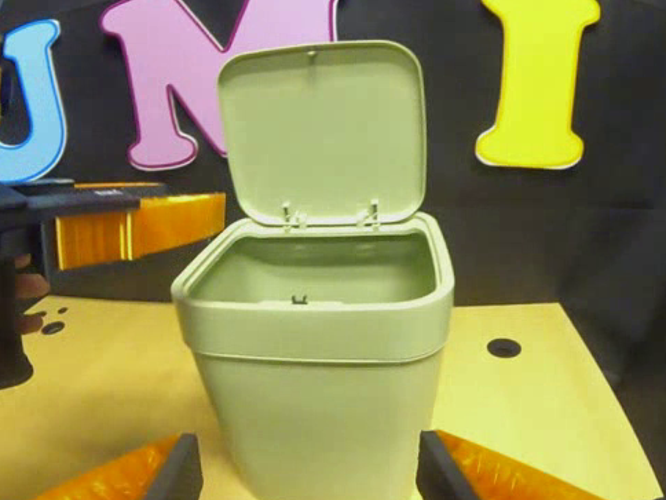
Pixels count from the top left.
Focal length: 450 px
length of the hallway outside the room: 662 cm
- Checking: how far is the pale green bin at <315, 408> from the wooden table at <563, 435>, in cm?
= 32.9
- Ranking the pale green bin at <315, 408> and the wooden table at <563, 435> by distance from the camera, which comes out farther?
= wooden table
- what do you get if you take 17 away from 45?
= taking 17 away from 45 leaves 28.
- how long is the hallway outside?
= 662 cm
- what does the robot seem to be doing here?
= it looks like it's working with a small lidded bin, maybe opening or closing it.
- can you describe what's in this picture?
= a pale green bin with its lid flipped open sits on a light wood-look table. big colourful letters are stuck on a dark backdrop behind it, and another gripper with orange fingers reaches in from the left. two more orange gripper fingers poke in at the bottom corners.
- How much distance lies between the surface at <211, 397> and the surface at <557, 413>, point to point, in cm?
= 41.1
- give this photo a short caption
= open bin between orange grippers
